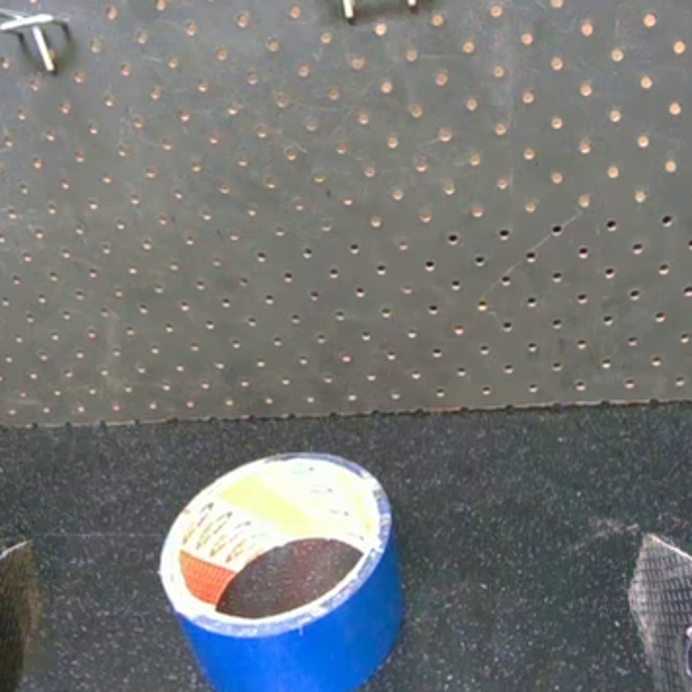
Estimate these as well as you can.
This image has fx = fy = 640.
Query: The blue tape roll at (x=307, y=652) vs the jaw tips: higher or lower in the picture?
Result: lower
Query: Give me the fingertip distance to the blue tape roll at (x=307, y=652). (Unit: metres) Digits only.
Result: 0.13
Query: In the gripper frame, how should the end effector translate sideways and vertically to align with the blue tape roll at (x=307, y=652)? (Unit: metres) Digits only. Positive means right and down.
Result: (-0.01, 0.11)
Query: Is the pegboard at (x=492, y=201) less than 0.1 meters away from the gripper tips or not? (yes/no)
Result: no
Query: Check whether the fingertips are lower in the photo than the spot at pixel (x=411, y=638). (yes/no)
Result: no
